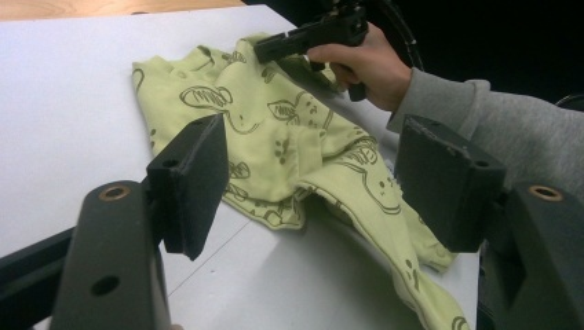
the surface at (x=441, y=80) observed depth	338 mm
nearer to lens (the surface at (x=197, y=238) / the surface at (x=28, y=292))	the surface at (x=28, y=292)
the surface at (x=429, y=160) depth value	93 mm
